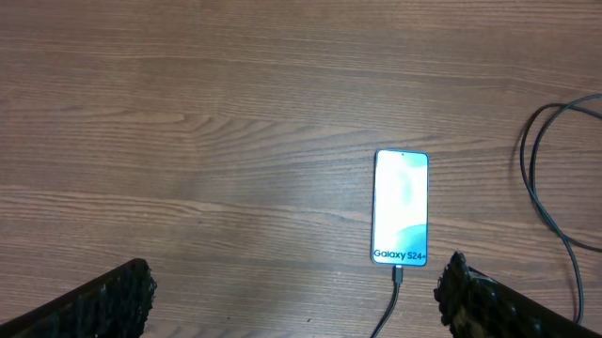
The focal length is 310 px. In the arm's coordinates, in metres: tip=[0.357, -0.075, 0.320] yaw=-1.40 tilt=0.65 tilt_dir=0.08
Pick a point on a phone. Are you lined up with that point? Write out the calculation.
Phone: pixel (400, 217)
Spot straight below the gripper: (284, 239)
Error right in the picture: about 0.158 m
Error up in the picture: about 0.031 m
Picture right, in the arm's axes = (cos(yaw), sin(yaw)) = (cos(-1.40), sin(-1.40)) = (0.170, -0.985)
Picture up, in the arm's axes = (-sin(yaw), cos(yaw)) = (0.985, 0.170)
Move = error right * picture right + error up * picture up = 0.158 * (0.170, -0.985) + 0.031 * (0.985, 0.170) = (0.057, -0.150) m
New position = tip + move = (0.357, -0.075) + (0.057, -0.150) = (0.414, -0.225) m
Distance to move = sqrt(0.057^2 + (-0.150)^2) = 0.160 m
Lined up (within 0.02 m)? 0.160 >= 0.02, so no
